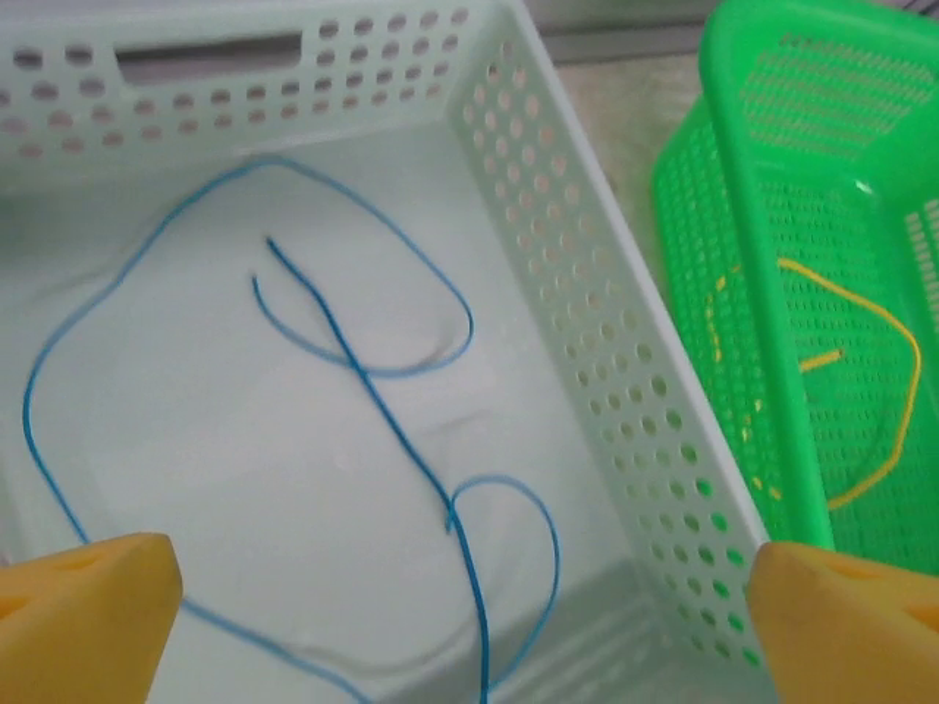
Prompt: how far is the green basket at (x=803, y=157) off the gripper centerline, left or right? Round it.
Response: 0.22 m to the right.

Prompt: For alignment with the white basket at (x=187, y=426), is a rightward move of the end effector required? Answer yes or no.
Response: No.

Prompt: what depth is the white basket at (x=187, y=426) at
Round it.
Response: About 0.24 m.

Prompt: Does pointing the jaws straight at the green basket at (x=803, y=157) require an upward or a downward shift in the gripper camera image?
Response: Up.

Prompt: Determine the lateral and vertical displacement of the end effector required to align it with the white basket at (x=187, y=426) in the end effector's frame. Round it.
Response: 0.11 m to the left and 0.06 m down.

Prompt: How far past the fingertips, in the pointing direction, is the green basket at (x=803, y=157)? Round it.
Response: About 0.33 m.

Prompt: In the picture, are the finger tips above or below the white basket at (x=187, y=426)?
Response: Below.

